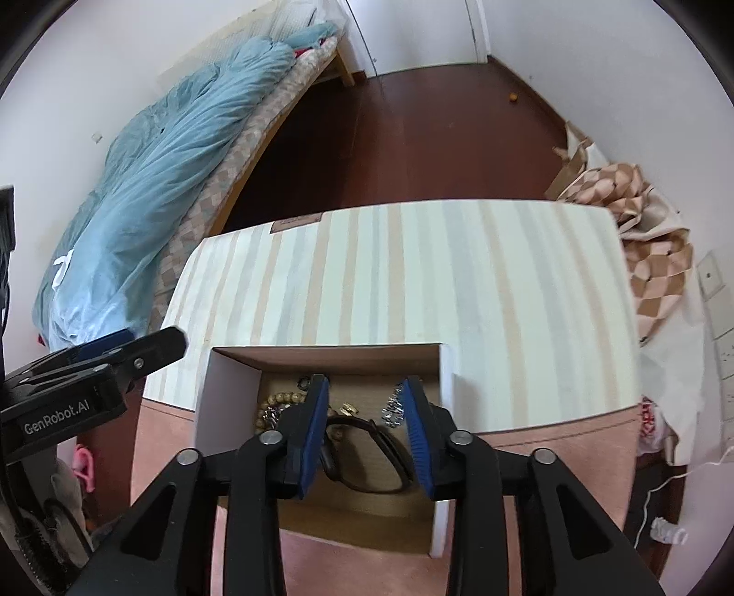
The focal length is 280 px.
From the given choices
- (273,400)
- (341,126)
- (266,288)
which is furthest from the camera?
(341,126)

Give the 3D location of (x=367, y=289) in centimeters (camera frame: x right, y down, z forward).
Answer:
(0.3, -2.0, 26.2)

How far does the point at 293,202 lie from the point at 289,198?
5.1cm

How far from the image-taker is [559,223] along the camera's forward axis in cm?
22.8

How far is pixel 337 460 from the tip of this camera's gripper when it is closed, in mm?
111

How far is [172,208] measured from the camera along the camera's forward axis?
1.330ft

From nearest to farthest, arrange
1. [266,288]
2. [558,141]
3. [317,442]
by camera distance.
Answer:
[317,442], [266,288], [558,141]

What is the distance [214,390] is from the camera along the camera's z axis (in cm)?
19.5

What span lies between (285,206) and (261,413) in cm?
104.4

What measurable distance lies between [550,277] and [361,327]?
0.177 meters

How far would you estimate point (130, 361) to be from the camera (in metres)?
0.097

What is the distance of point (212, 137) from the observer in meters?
0.480

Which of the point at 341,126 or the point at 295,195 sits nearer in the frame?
the point at 295,195

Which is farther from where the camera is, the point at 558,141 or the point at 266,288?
the point at 558,141

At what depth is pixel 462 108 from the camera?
3.591 feet

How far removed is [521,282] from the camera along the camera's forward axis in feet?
0.716

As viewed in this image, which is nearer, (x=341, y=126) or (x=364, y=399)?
(x=364, y=399)

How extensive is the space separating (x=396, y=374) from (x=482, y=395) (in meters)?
0.069

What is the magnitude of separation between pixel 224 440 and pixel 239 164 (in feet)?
2.047

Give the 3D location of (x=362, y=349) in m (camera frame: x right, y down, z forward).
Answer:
(-0.001, 0.022, 0.165)

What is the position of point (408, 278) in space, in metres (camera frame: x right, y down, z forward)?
(0.039, -0.030, 0.254)

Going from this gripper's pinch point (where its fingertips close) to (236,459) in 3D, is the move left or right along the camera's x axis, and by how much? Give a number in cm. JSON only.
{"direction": "left", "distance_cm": 3.5}

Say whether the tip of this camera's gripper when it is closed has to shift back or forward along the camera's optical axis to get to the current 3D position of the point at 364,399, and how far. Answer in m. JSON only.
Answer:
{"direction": "forward", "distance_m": 0.088}

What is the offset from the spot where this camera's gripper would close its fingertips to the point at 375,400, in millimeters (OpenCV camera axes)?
(7, 33, 85)

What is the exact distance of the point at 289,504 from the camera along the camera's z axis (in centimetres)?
18.6

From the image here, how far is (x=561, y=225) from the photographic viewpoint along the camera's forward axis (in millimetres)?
226

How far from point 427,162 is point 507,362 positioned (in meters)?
0.997
